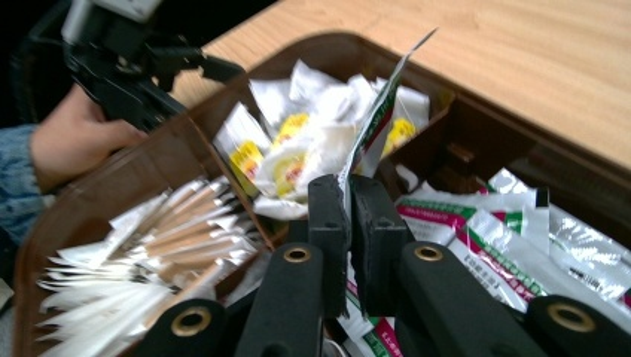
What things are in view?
A black gripper, a brown divided tray, assorted small packets, paper-wrapped sticks, a wooden surface, and a hand by a black device.
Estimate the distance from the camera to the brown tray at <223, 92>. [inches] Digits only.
9.1
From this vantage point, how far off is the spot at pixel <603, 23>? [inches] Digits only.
9.8
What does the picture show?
A black gripper holds a thin packet over a divided brown container of small packets and paper-wrapped sticks, with a person's hand near another device at the upper left.
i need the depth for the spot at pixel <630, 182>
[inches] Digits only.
4.7
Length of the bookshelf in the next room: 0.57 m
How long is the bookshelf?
The bookshelf is 0.57 m long.
